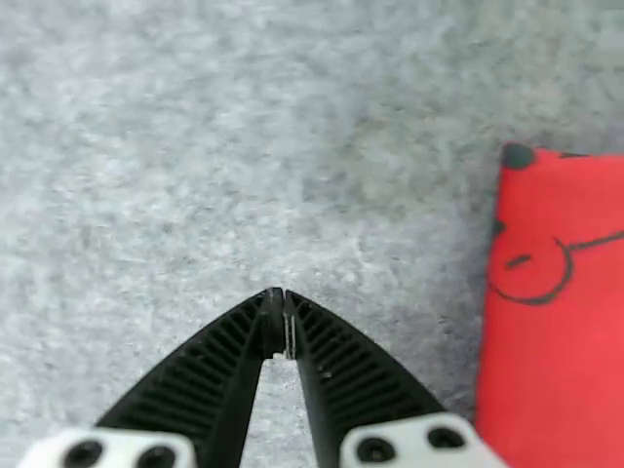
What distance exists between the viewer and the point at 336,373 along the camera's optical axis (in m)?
0.092

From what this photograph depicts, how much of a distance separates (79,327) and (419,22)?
154 mm

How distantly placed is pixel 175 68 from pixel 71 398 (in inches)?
5.35

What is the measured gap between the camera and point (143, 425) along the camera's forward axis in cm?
8.0

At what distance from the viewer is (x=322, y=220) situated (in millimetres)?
149

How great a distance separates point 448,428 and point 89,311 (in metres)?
0.134

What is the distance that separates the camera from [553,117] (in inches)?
5.36

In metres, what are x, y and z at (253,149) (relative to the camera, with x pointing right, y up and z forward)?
(-0.015, 0.025, 0.141)

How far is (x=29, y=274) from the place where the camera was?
6.18 inches

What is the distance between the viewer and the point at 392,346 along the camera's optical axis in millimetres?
166

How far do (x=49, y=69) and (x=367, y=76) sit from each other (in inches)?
3.71

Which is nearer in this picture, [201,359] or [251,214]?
[201,359]

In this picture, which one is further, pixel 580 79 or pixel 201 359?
pixel 580 79

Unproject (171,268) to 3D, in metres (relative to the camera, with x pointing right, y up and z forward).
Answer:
(-0.045, -0.014, 0.155)

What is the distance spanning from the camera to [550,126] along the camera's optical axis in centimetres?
13.7

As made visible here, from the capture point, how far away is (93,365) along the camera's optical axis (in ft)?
0.563

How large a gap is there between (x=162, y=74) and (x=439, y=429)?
0.118 meters

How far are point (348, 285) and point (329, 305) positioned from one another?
0.035 ft

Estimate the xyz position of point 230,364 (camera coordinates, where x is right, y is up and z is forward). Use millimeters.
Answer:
(-15, -30, 99)

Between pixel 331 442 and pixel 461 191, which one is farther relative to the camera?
pixel 461 191

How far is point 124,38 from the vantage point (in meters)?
0.129
